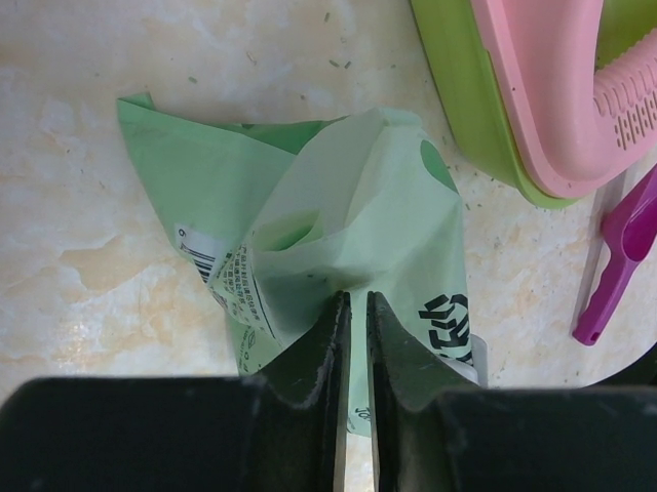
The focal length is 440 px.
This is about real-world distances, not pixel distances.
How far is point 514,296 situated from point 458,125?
0.679ft

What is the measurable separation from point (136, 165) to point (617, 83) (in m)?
0.323

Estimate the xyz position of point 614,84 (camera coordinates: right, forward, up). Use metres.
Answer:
(0.204, 0.299, 0.115)

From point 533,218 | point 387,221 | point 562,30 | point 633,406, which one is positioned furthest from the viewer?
point 533,218

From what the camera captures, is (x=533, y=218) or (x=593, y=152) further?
(x=533, y=218)

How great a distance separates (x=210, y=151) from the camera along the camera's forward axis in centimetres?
23.2

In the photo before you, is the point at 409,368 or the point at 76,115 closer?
the point at 409,368

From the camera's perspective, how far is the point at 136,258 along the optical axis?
0.261 metres

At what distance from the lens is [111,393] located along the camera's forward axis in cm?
3.5

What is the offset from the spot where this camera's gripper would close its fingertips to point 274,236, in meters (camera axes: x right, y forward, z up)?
(-0.029, 0.006, 0.023)

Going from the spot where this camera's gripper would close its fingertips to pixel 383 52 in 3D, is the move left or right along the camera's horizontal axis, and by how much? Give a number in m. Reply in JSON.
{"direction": "right", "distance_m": 0.029}

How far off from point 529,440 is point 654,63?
395 mm

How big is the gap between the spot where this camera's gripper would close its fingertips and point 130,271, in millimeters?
166

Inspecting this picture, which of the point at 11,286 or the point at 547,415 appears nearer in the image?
the point at 547,415

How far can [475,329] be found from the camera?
42.5 cm

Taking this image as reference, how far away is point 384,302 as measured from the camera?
135mm

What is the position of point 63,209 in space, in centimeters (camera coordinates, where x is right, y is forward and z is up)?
(-13.7, 23.8, 1.9)

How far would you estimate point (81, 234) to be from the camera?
24.4 cm

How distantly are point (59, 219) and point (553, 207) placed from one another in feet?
1.033

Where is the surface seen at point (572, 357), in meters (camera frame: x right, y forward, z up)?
(0.304, 0.530, -0.139)

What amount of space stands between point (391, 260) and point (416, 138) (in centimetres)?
4.1

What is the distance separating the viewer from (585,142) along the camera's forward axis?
0.868 feet

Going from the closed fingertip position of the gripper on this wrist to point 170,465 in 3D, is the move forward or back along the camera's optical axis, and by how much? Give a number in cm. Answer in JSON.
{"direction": "back", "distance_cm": 11.4}

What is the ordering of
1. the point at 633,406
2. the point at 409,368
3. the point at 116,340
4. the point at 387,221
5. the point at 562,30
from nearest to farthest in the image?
the point at 633,406, the point at 409,368, the point at 387,221, the point at 562,30, the point at 116,340

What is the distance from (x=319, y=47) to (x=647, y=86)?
0.246 metres

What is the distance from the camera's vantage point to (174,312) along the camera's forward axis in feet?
0.912

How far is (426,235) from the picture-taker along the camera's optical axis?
15.3cm
